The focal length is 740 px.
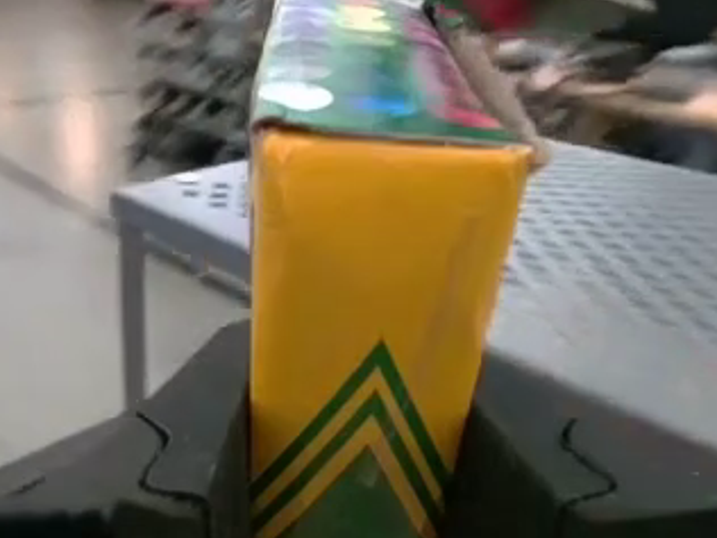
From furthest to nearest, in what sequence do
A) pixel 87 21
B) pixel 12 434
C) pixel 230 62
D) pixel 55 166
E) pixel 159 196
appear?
pixel 87 21 → pixel 55 166 → pixel 230 62 → pixel 12 434 → pixel 159 196

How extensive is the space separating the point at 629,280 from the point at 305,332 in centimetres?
17.9

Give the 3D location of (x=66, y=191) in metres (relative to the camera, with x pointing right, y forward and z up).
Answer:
(-1.290, 3.105, 0.339)

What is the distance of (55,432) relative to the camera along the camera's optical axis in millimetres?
1662

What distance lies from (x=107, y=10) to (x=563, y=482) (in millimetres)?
6239

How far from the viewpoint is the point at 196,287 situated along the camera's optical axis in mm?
2400

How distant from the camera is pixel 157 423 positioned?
7.3cm

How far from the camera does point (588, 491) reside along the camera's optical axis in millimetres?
63

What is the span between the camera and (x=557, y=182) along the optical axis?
0.325 m

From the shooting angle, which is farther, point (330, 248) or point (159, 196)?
point (159, 196)

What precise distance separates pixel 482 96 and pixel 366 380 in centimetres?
3.5

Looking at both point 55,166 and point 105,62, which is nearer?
point 55,166

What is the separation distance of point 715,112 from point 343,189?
74.46 inches

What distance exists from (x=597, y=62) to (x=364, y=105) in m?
2.204

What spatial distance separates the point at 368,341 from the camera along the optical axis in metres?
0.076

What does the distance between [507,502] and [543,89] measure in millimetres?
1978

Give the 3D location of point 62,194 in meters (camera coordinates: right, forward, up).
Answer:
(-1.296, 3.071, 0.326)

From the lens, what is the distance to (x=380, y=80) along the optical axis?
82 mm

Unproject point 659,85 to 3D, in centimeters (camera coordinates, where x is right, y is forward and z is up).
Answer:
(76.6, 197.1, 47.6)

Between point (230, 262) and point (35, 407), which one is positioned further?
point (35, 407)

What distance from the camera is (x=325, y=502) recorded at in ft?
0.272

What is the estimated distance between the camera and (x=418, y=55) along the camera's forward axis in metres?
0.093

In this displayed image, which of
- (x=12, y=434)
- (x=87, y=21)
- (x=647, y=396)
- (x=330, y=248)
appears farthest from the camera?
(x=87, y=21)
